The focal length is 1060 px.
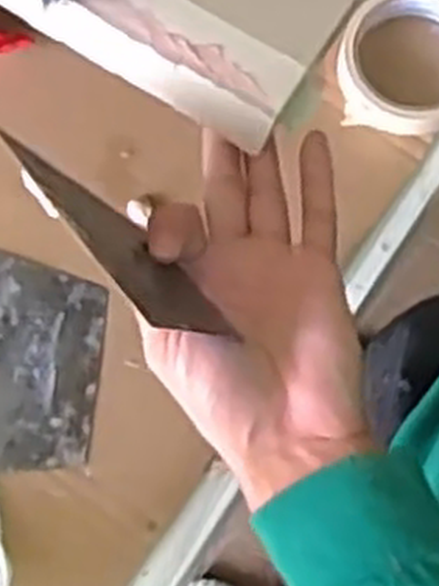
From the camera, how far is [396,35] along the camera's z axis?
714 mm

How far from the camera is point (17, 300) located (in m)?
0.670

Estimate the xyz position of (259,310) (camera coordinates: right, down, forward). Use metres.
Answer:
(0.018, 0.008, 0.481)

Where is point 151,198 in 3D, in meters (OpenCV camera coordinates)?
(-0.045, -0.061, 0.696)

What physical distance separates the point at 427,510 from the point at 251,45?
213 millimetres

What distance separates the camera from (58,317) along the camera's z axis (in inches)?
26.36

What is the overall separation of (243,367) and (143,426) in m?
0.216

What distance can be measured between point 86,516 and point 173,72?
29.6 cm

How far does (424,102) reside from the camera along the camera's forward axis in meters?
0.702

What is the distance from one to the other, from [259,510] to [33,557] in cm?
23.4

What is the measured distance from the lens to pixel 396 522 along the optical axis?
1.408 feet

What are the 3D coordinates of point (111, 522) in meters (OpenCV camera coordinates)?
(-0.067, 0.142, 0.647)

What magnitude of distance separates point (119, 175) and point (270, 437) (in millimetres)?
296

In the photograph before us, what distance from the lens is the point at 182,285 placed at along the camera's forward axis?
46.6cm

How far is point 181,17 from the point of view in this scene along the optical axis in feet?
1.568

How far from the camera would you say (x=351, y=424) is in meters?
0.456

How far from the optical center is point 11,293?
670 mm
